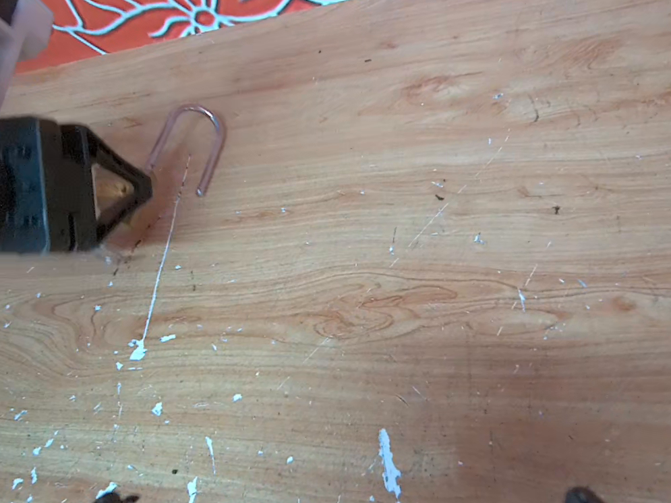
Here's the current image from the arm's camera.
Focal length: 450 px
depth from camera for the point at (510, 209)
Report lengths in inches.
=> 10.7
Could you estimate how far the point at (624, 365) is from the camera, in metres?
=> 0.206
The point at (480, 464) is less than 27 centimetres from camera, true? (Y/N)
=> Y
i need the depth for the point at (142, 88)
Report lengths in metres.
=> 0.487
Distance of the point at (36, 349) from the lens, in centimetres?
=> 32.1
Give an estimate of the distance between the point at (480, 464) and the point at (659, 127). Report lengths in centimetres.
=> 21.8
